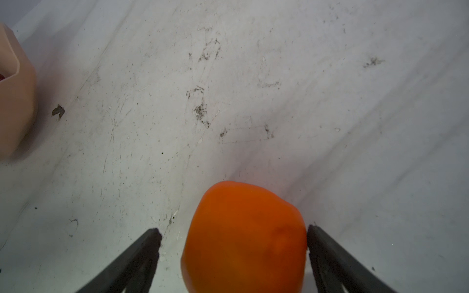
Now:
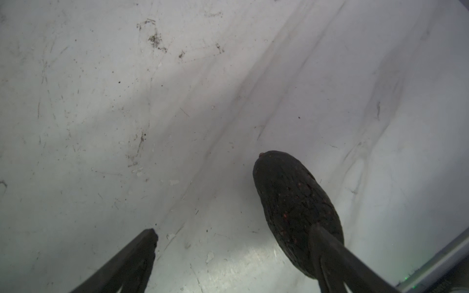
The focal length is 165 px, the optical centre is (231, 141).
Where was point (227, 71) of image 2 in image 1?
[273, 166]
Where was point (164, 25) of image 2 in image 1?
[212, 94]
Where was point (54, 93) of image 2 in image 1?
[116, 152]
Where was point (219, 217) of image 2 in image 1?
out of view
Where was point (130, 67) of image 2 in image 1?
[173, 138]
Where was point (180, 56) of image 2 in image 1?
[221, 135]
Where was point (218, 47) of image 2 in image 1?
[266, 129]
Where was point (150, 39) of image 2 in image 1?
[196, 109]
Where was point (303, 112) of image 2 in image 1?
[384, 263]
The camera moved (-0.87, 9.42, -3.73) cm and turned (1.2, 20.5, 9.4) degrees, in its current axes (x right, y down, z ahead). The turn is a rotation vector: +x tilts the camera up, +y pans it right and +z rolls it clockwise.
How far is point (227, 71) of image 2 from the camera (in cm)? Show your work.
Same point in image 1: (273, 166)
Lens distortion: small, but non-square pixels can throw off triangulation
Depth ≈ 18.5 cm
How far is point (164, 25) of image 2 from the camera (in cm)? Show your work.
Same point in image 1: (212, 94)
Lens distortion: small, but non-square pixels can throw off triangulation
Depth ≈ 19.4 cm
